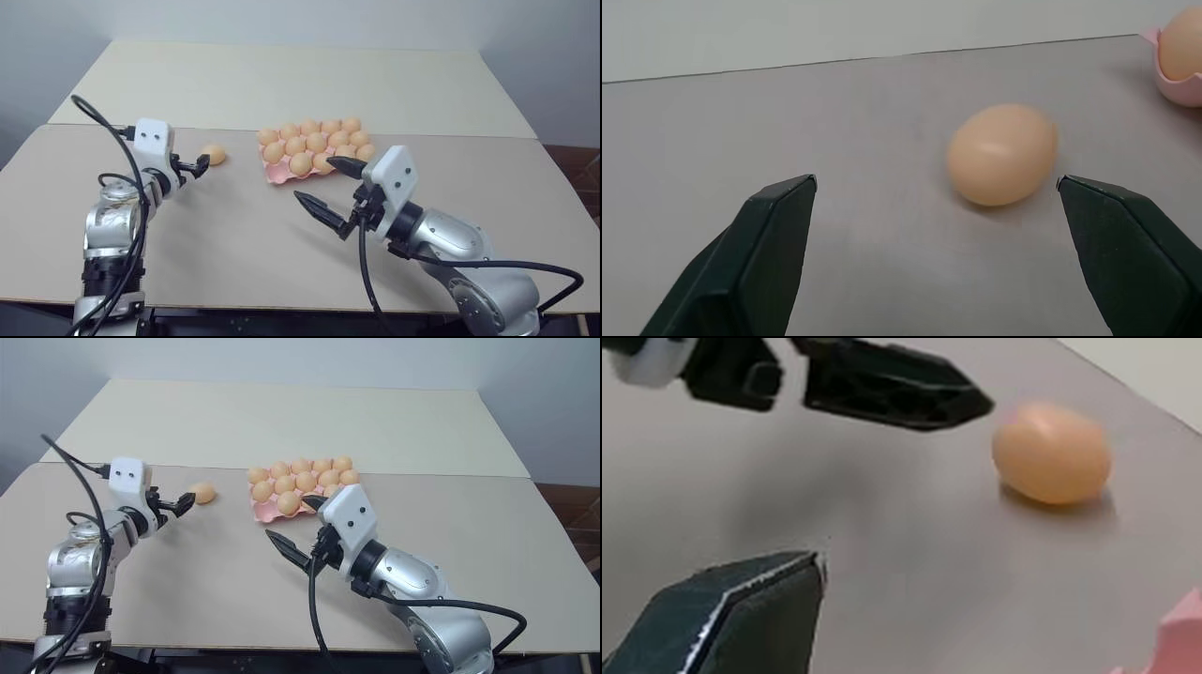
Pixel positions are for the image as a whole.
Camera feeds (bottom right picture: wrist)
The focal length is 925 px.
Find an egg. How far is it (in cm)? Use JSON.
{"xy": [1050, 450], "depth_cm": 36.4}
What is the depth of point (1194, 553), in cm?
36.8
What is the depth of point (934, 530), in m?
0.368
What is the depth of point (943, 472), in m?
0.404
